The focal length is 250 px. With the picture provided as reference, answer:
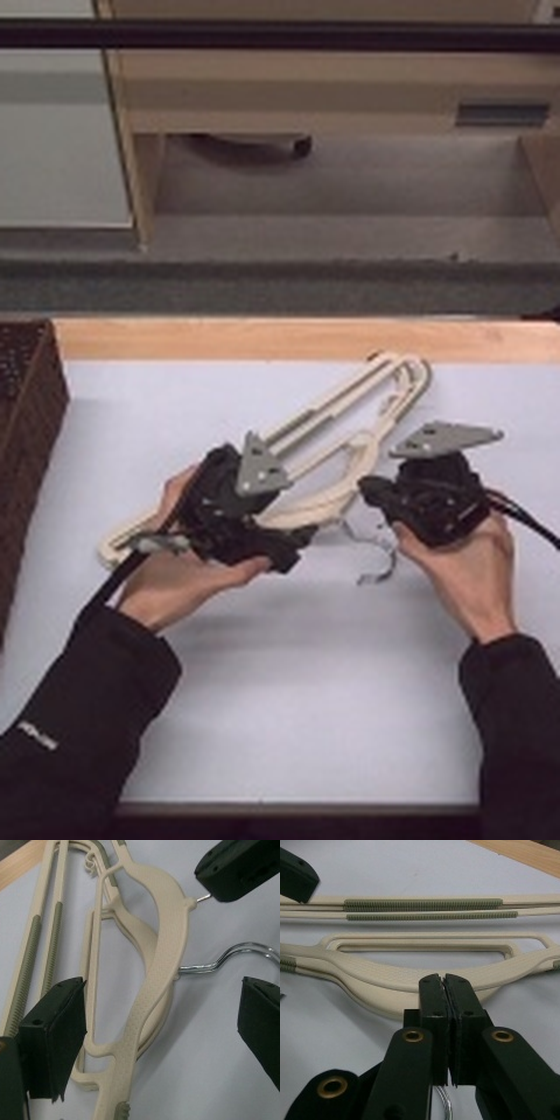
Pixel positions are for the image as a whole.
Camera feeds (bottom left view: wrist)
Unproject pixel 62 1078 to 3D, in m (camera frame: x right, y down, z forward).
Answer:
(-0.024, 0.030, 0.077)

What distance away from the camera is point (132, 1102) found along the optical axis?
152mm

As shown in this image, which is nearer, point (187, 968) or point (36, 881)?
point (187, 968)

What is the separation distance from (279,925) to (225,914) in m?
0.04

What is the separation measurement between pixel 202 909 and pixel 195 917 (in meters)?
0.01

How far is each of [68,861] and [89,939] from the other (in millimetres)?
132

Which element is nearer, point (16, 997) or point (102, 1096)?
point (102, 1096)

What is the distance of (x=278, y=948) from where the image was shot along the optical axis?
7.66 inches

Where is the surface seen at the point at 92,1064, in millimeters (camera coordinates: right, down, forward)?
(-31, 56, 167)

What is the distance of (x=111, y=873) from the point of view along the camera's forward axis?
256 millimetres

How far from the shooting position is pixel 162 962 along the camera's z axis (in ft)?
0.45

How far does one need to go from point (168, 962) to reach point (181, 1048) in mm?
62

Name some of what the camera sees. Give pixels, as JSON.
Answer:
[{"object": "wire hook", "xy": [248, 946]}]

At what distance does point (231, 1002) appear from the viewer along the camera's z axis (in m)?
0.18

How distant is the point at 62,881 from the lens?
0.28 meters

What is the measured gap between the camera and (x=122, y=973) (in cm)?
20.3

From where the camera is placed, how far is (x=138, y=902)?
0.800 feet

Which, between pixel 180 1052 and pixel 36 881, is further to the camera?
pixel 36 881
